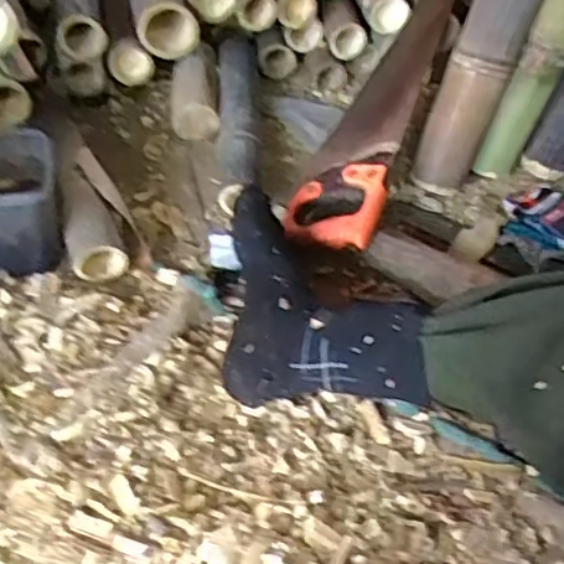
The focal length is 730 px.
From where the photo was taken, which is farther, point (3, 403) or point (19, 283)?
point (19, 283)

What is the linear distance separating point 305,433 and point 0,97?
53.5 cm

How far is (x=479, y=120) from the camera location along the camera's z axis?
2.828ft

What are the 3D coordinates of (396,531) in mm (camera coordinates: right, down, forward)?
(100, 218, 626)

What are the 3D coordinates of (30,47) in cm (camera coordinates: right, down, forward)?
(-30.7, -28.7, 95.2)

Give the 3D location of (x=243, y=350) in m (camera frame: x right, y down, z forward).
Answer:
(-0.035, 0.065, 0.694)

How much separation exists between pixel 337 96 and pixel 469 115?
0.259m

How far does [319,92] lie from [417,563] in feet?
2.250

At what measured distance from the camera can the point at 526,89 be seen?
2.776 ft

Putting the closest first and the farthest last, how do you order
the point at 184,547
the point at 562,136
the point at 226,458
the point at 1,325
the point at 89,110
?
the point at 184,547 < the point at 226,458 < the point at 1,325 < the point at 562,136 < the point at 89,110

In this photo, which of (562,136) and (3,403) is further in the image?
(562,136)

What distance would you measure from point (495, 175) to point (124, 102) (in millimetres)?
507

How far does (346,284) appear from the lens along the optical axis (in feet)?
2.682

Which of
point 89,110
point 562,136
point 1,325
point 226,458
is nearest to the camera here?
point 226,458

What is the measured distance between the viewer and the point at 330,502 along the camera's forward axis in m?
0.641

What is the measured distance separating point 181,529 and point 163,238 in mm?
365

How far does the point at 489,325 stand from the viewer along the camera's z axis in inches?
22.53

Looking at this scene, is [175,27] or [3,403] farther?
[175,27]

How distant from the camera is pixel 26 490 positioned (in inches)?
25.50

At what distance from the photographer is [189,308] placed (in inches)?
29.83

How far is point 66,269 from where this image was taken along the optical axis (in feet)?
2.679

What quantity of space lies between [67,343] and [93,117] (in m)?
0.397

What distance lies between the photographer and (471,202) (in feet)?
2.966
